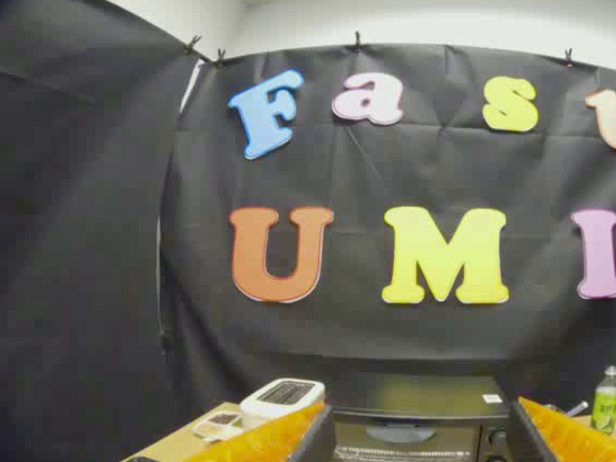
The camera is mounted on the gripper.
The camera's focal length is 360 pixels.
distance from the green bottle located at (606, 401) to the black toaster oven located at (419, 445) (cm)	41.2
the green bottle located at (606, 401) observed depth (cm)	43.7
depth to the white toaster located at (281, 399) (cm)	61.2
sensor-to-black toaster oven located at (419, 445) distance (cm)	43.1
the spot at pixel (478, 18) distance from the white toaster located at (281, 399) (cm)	167.3
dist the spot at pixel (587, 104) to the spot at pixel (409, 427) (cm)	127.2
